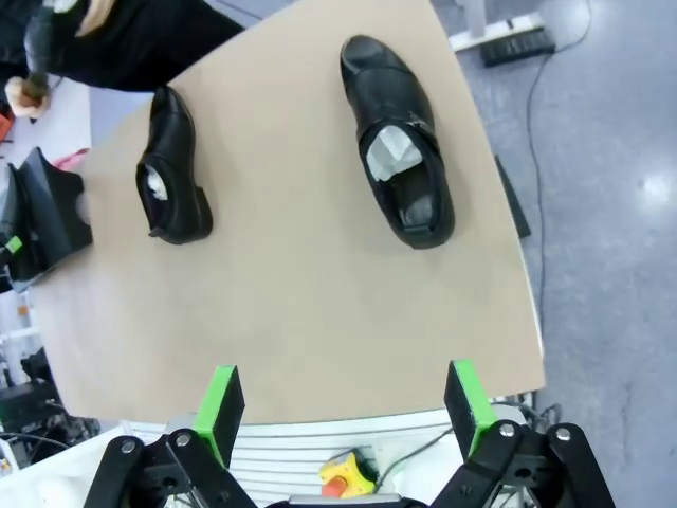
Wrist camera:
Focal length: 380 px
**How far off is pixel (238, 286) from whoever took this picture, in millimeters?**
555 mm

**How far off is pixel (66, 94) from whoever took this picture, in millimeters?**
2195 mm

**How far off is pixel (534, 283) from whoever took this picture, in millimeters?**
1201 mm

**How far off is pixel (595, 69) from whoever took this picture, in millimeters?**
1012 mm

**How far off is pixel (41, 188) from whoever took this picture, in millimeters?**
624 mm

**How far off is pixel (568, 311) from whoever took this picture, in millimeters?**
1153 mm

